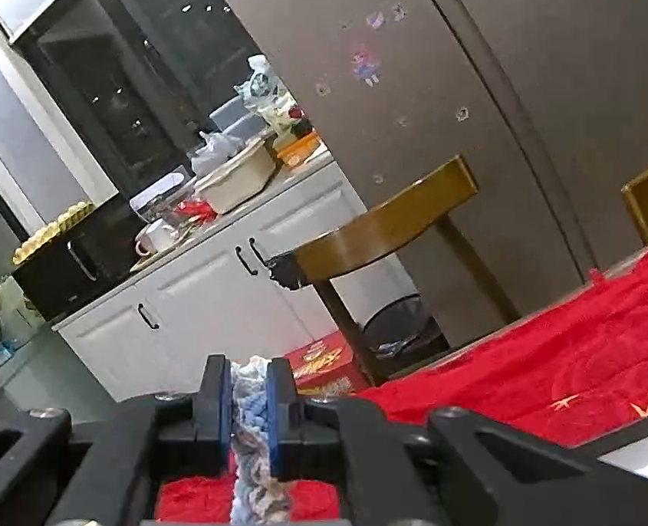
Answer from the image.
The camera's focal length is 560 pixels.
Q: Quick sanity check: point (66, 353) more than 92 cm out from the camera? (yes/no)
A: yes
